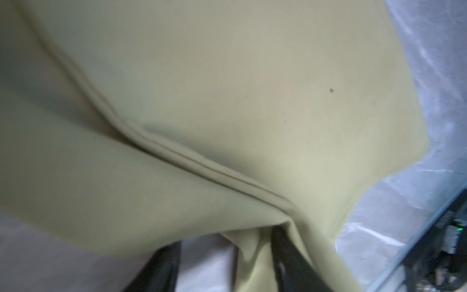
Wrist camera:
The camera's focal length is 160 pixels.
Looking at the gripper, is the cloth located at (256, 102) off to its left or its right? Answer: right
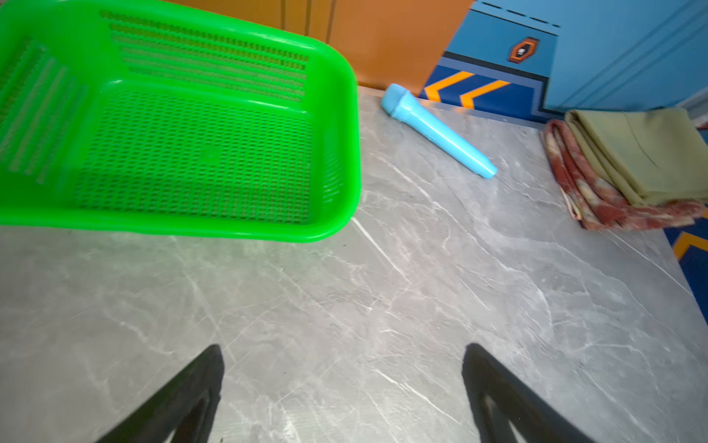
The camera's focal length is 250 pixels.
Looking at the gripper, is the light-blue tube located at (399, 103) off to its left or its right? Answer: right
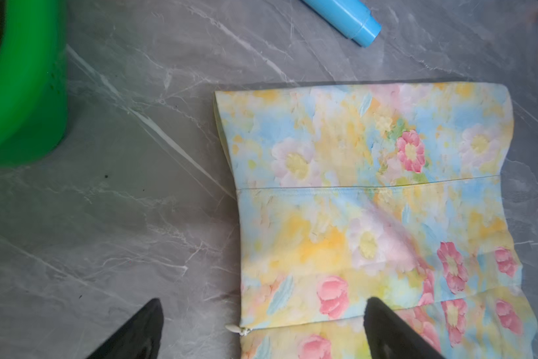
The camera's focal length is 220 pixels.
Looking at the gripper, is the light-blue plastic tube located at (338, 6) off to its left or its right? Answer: right
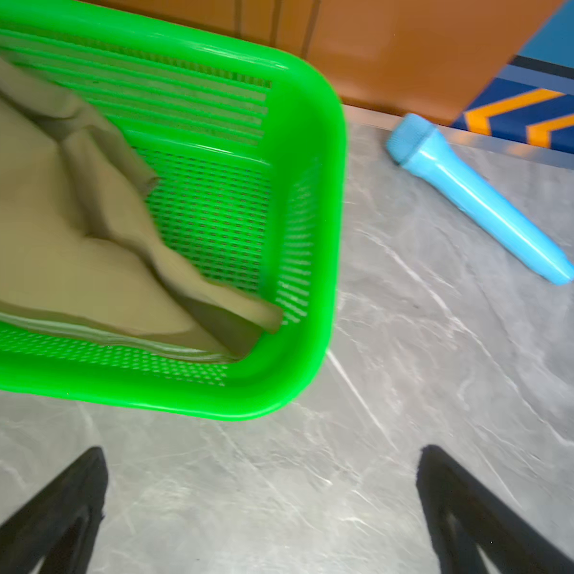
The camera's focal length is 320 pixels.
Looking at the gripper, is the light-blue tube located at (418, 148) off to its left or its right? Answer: right
